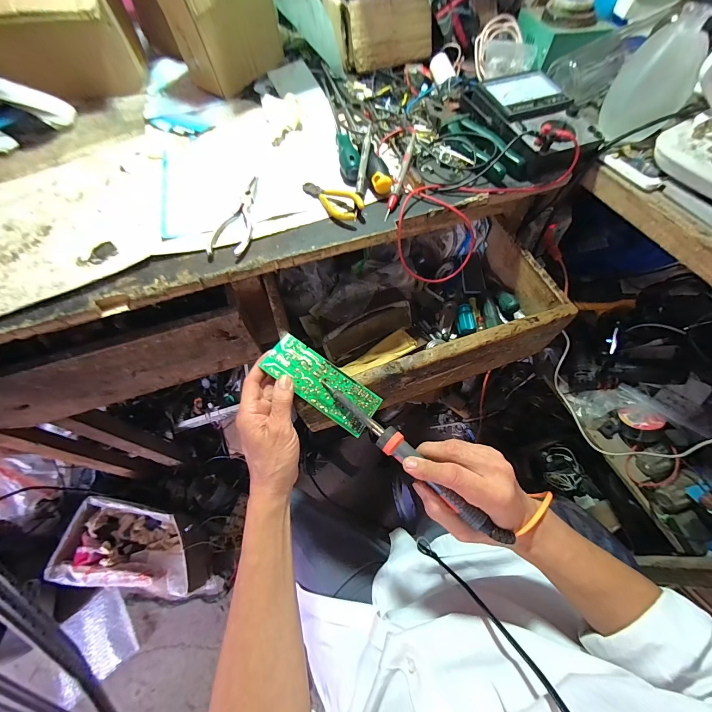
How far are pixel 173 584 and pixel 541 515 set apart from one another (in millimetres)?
897

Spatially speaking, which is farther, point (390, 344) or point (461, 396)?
point (461, 396)

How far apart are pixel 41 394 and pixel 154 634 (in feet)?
2.614

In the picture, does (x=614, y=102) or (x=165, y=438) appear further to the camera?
(x=165, y=438)

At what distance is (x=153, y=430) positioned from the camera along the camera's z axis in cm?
90.6

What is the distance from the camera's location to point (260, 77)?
0.568 metres

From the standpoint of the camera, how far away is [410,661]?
12.47 inches

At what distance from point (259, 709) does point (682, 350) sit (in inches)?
33.39

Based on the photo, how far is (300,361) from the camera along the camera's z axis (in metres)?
0.384

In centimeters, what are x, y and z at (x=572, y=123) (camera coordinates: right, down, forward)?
(29.5, -31.7, 43.8)

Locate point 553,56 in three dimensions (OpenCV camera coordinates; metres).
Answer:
(0.303, -0.460, 0.493)

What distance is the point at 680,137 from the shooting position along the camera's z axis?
0.397 m

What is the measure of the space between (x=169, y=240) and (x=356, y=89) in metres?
0.424

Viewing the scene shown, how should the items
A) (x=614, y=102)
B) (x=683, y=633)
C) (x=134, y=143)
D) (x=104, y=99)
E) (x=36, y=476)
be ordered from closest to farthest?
(x=683, y=633)
(x=614, y=102)
(x=134, y=143)
(x=104, y=99)
(x=36, y=476)

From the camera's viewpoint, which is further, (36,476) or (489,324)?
(36,476)

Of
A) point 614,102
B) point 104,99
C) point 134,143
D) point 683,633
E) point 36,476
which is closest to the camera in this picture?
point 683,633

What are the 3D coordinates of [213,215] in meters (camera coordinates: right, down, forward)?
(-0.185, -0.183, 0.417)

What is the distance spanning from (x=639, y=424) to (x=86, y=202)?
984 millimetres

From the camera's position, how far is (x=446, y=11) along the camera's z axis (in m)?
0.493

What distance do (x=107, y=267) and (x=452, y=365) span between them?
1.480 ft

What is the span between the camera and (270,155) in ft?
1.575

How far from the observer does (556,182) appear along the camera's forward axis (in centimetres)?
44.0

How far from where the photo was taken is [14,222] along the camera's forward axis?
1.417ft
